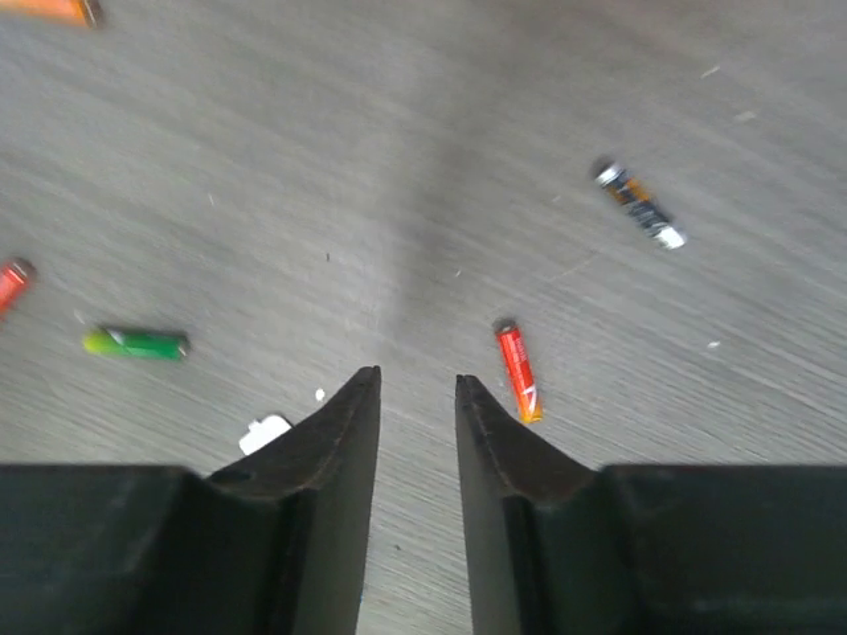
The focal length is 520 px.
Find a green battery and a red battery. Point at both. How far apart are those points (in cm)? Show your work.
Green battery: at (127, 343), depth ≈ 22.2 cm
Red battery: at (510, 338), depth ≈ 21.4 cm
Difference in the image plane ≈ 16.4 cm
Depth difference = 22.2 - 21.4 = 0.8 cm
Distance = √(difference in the image plane² + depth difference²) = √(16.4² + 0.8²) = 16.4 cm
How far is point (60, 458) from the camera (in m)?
0.252
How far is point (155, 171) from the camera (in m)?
0.209
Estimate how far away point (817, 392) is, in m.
0.221
